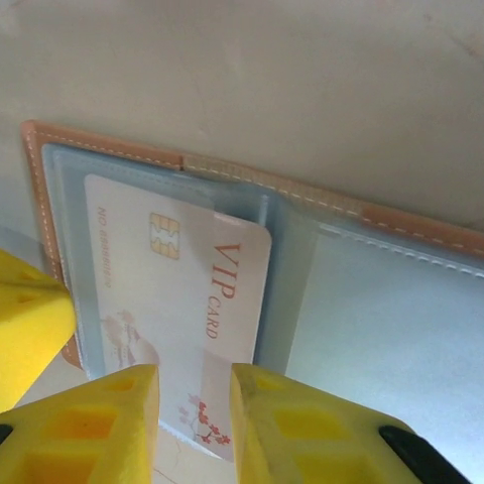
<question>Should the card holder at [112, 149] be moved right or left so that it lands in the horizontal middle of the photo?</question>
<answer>right</answer>
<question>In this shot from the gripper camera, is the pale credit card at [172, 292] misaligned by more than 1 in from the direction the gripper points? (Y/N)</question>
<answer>N</answer>
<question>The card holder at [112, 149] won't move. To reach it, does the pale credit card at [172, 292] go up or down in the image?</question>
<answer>up</answer>
